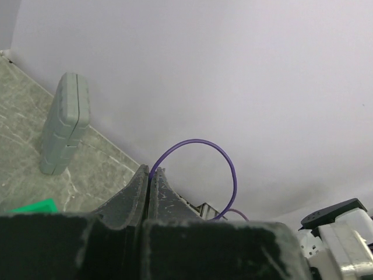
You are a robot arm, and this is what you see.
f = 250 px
In three-dimensional space, how far apart are the point at (x=278, y=46) and the point at (x=360, y=182) (inches)? Answer: Around 15 inches, point to point.
What is the depth value of the point at (x=360, y=182) (inches)? Answer: That's 25 inches.
Work out how far the point at (x=3, y=194) is from the camera's viewpoint. Report lengths in inches. Answer: Its depth is about 17 inches.
checking depth order, the point at (x=278, y=46) or the point at (x=138, y=81) nearer the camera? Answer: the point at (x=278, y=46)
Guess how far the point at (x=76, y=177) is from the lens. Report lengths in inches. Answer: It's 22 inches away.
